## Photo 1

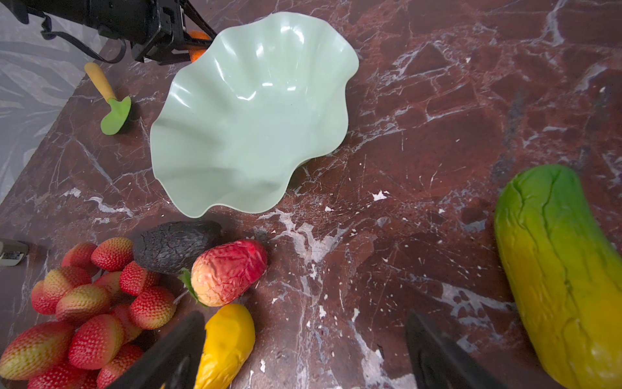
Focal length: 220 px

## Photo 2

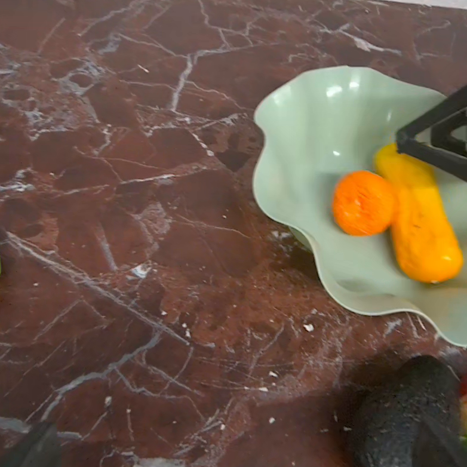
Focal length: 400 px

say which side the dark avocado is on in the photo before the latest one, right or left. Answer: left
